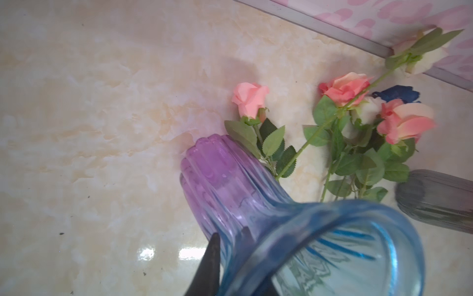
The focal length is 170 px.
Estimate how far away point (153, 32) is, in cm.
24.1
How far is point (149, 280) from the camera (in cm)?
26.0
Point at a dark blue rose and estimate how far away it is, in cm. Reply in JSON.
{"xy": [399, 91], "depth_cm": 29.1}
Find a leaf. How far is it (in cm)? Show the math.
Pixel: (273, 141)
Opposite edges: (264, 153), (284, 126)
Size in the image = √((284 - 264)² + (153 - 126)²) = 34 px
Physical size ≈ 4.9 cm
Distance from the camera = focal length × physical size / size in the image = 170 × 4.9 / 34 = 24.5 cm
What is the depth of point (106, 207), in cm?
24.1
